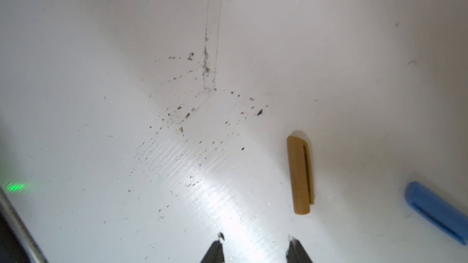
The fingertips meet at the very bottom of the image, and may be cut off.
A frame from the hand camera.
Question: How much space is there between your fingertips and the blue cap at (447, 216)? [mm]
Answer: About 140 mm.

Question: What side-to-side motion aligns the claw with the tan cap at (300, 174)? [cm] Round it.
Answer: Maybe 4 cm right.

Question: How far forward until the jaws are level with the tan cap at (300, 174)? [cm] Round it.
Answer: Approximately 6 cm.

